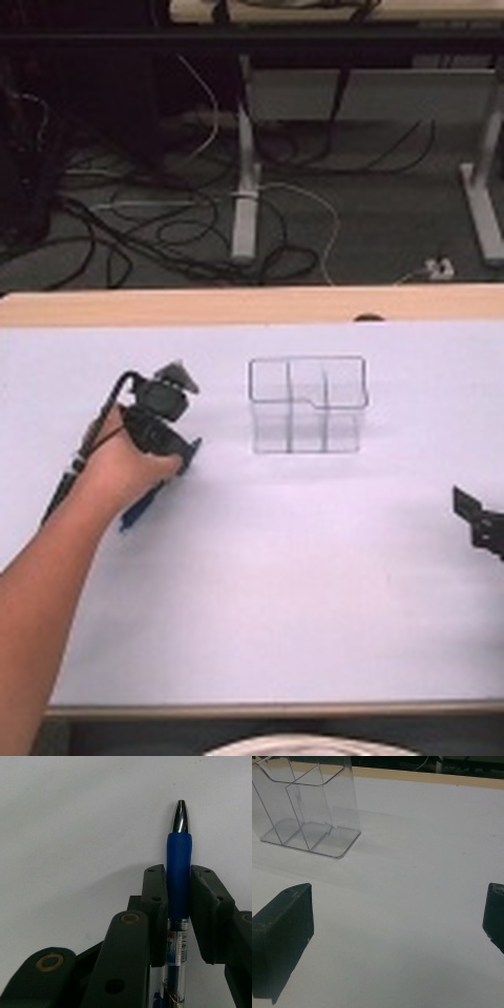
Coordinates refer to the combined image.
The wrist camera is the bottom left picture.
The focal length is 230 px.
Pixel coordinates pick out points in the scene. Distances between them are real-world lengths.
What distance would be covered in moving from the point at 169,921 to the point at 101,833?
5.2cm

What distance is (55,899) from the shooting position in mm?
112

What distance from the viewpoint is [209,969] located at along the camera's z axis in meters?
0.104

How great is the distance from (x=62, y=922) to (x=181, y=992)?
0.061 m

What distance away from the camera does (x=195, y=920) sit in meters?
0.084

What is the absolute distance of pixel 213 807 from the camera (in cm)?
10.5

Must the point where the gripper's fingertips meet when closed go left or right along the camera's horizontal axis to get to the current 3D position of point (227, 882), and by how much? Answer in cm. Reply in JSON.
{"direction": "right", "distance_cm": 2.1}

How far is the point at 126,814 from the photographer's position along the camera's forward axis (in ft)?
0.359

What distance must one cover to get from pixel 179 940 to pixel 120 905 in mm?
33

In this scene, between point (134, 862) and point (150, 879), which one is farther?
point (134, 862)

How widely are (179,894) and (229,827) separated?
0.148 ft

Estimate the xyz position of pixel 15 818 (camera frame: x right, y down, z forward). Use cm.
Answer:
(-5.1, -3.0, 11.5)

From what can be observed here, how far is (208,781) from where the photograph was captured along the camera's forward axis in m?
0.105

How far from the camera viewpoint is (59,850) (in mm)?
113

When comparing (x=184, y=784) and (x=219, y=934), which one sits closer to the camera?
(x=219, y=934)

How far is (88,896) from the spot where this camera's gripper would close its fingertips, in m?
0.044

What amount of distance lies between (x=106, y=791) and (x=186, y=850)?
1.97 inches

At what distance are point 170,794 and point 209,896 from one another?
0.194 feet

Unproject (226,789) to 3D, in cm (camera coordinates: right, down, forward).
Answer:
(4.9, -4.5, 10.4)

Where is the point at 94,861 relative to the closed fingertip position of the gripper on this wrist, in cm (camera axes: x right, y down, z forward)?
(-4.2, -1.7, 0.0)

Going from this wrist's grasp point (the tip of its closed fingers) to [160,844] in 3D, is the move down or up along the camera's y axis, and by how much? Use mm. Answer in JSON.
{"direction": "up", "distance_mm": 25}

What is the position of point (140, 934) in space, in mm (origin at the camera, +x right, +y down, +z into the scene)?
(4, 14, 62)

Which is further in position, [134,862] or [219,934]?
[134,862]

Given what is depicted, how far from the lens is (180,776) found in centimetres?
10.7

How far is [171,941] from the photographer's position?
0.292ft
